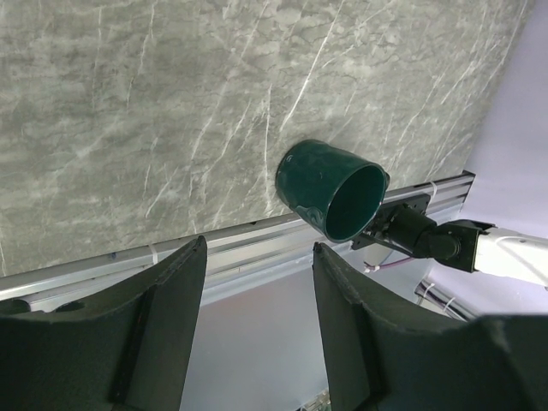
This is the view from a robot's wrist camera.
### Width across the dark teal green cup, please.
3.2 in

### How much does the dark teal green cup measure along its longest side?
4.6 in

